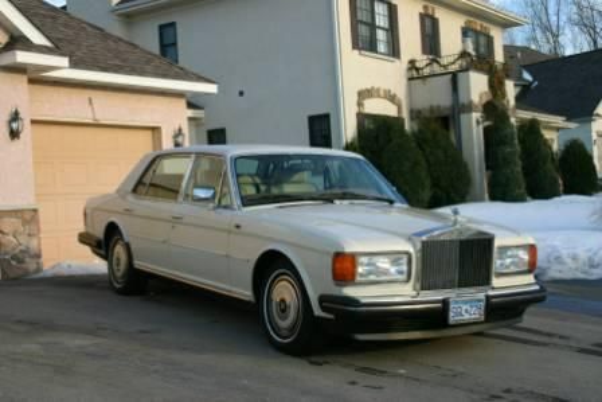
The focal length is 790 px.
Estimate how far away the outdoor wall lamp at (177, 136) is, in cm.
1360.9
